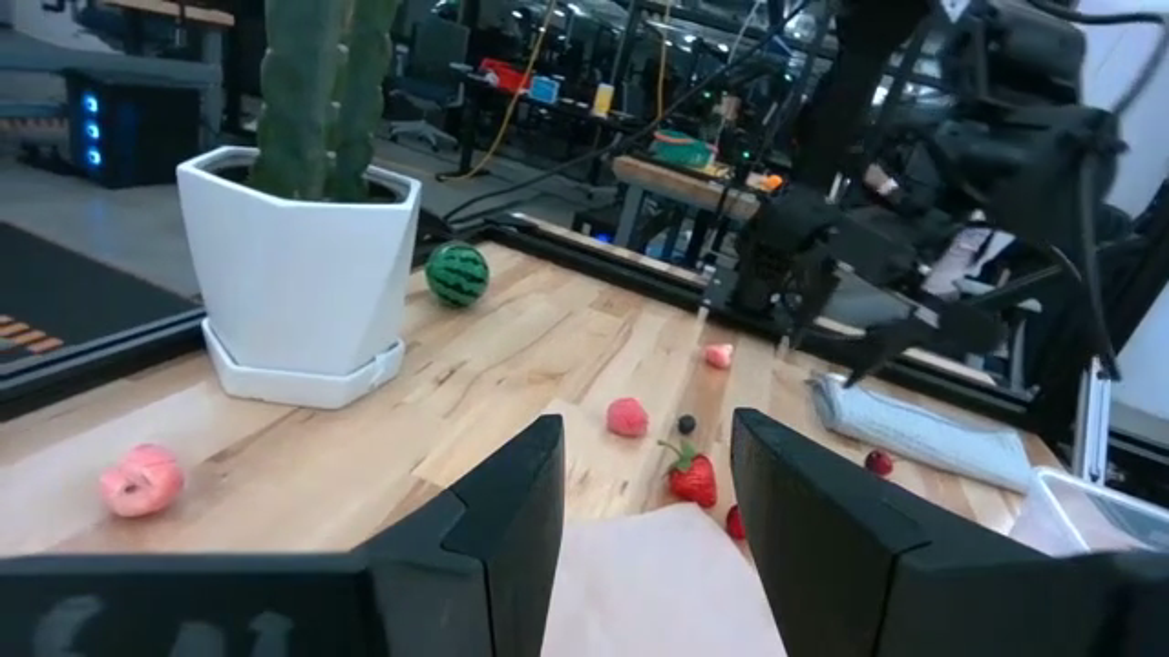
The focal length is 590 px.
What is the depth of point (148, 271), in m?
2.062
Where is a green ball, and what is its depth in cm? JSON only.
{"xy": [457, 265], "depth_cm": 57.0}
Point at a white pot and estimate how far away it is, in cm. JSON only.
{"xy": [302, 263], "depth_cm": 34.0}
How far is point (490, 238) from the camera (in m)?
0.810
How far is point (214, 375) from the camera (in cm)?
39.2
